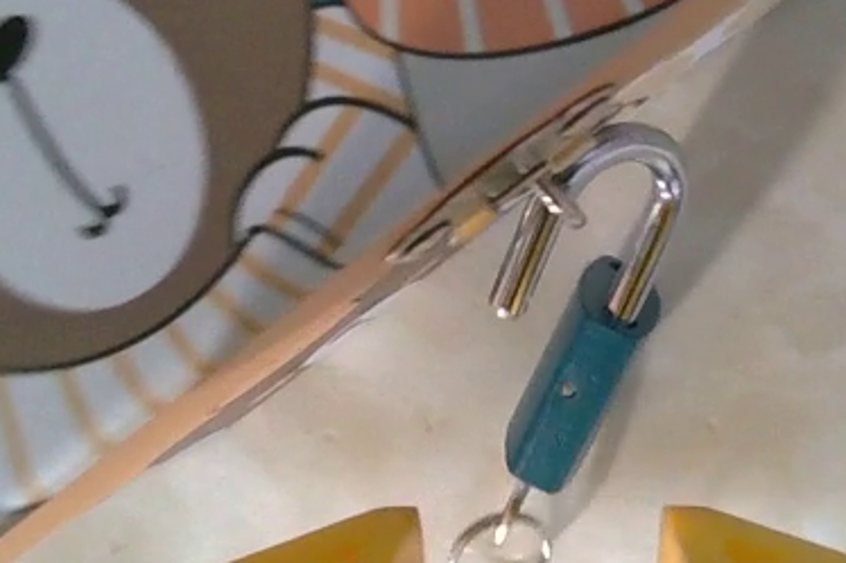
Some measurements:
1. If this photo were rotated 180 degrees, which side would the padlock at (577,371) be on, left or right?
Left
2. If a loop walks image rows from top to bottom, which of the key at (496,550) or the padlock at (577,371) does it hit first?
The padlock
